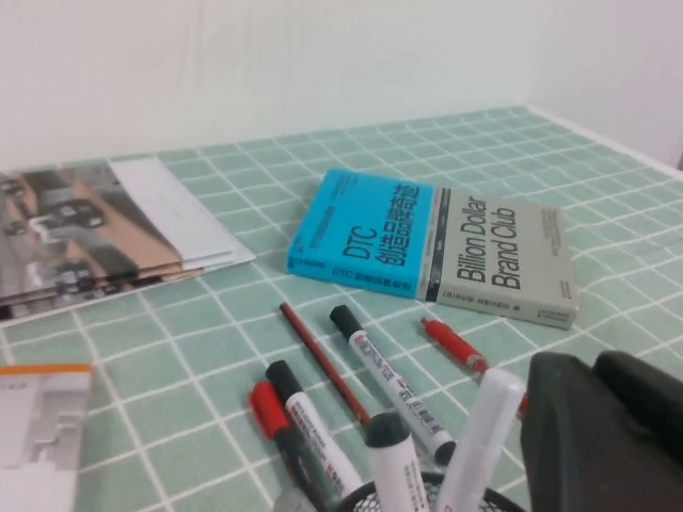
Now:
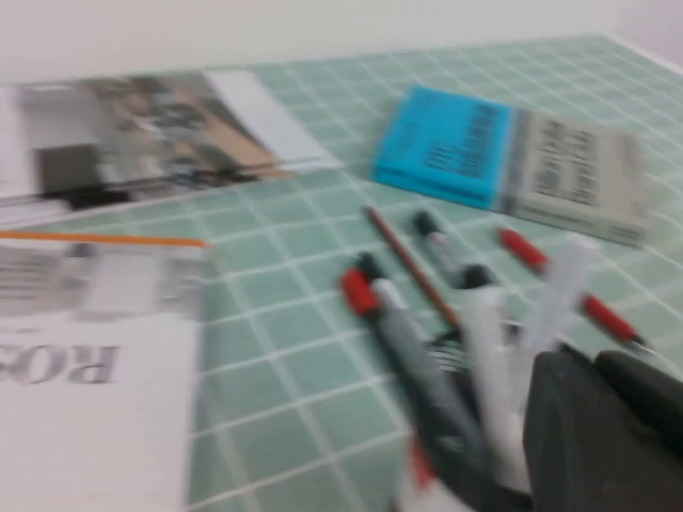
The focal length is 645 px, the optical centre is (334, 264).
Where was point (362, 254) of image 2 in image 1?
[275, 363]
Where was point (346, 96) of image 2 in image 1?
[262, 181]
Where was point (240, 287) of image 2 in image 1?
[134, 415]
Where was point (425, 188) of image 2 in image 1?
[345, 278]
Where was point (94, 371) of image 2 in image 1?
out of view
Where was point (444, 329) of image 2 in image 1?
[367, 446]
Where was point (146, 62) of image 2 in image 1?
[45, 155]
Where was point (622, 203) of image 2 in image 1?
[549, 284]
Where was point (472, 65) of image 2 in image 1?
[392, 142]
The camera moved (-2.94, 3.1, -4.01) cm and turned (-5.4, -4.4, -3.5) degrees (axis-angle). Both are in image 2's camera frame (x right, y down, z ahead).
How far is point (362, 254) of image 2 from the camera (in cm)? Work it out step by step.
Same point in image 1: (275, 363)
Lens distortion: small
Without the rotation = (275, 363) rotated by (5.4, 4.4, 3.5) degrees = (321, 299)
Parallax in y = 299 - 254 = 45 px
Pixels from centre = 299 - 264 = 35 px
Depth = (focal length * move down - pixels from centre * move ahead) / parallax = (645 * 3.1 - 35 * (-4.01)) / 45 = (1999.5 - (-140.35)) / 45 = 2139.85 / 45 = 47.6 cm
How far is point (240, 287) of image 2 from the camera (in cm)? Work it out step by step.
Same point in image 1: (134, 415)
Lens distortion: small
Without the rotation = (134, 415) rotated by (5.4, 4.4, 3.5) degrees = (183, 339)
Parallax in x = 183 - 240 = -57 px
Pixels from centre = 183 - 334 = -151 px
Depth = (focal length * move right - pixels from centre * move ahead) / parallax = (645 * (-2.94) - (-151) * (-4.01)) / (-57) = (-1896.3 - 605.51) / (-57) = -2501.81 / (-57) = 43.9 cm
